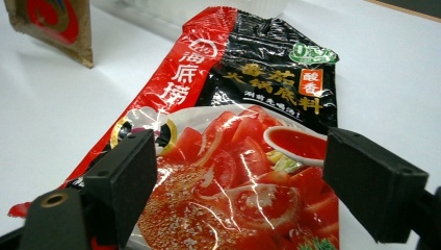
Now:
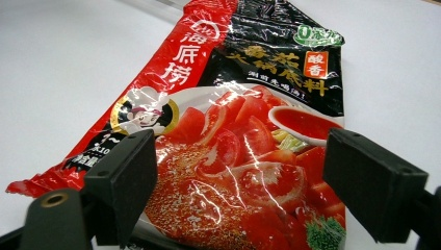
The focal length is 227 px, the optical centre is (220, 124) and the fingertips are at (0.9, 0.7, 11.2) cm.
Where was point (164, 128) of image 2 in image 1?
[163, 149]
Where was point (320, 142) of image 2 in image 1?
[315, 162]
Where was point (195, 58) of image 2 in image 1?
[193, 78]
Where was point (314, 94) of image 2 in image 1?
[309, 112]
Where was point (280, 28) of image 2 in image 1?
[276, 46]
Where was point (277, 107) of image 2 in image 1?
[272, 128]
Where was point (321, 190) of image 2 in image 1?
[315, 211]
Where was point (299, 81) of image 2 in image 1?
[294, 100]
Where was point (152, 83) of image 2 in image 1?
[151, 103]
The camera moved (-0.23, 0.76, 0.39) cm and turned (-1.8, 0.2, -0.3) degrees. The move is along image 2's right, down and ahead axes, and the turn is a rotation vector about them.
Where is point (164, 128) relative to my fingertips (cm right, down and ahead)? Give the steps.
In image 1: (163, 149)
Lens distortion: small
Without the rotation = (163, 149) rotated by (1.8, -0.2, 0.3) degrees = (162, 142)
Disparity in y = 142 - 128 = 14 px
Pixels from centre = 142 - 124 = 18 px
Depth = (focal length * move down - pixels from centre * move ahead) / disparity = (227 * 0.76 - 18 * 0.39) / 14 = (172.52 - 7.02) / 14 = 165.5 / 14 = 11.8 cm
Right of the camera = (x - centre x) * depth / focal length = (164 - 220) * 11.8 / 227 = -2.9 cm
Down from the camera = (y - centre y) * depth / focal length = (128 - 124) * 11.8 / 227 = 0.2 cm
Offset = (right, down, depth) - fingertips = (-2.9, 0.2, 11.8) - (0.9, 0.7, 11.2) = (-3.8, -0.5, 0.6) cm
Would the fingertips close on that exact spot? maybe
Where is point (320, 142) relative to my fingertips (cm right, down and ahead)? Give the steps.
In image 1: (315, 162)
Lens distortion: small
Without the rotation = (315, 162) rotated by (1.8, -0.2, 0.3) degrees = (313, 155)
Disparity in y = 155 - 142 = 13 px
Pixels from centre = 155 - 124 = 31 px
Depth = (focal length * move down - pixels from centre * move ahead) / disparity = (227 * 0.76 - 31 * 0.39) / 13 = (172.52 - 12.09) / 13 = 160.43 / 13 = 12.3 cm
Right of the camera = (x - centre x) * depth / focal length = (320 - 220) * 12.3 / 227 = 5.4 cm
Down from the camera = (y - centre y) * depth / focal length = (142 - 124) * 12.3 / 227 = 1.0 cm
Offset = (right, down, depth) - fingertips = (5.4, 1.0, 12.3) - (0.9, 0.7, 11.2) = (4.5, 0.3, 1.1) cm
Would the fingertips close on that exact spot? maybe
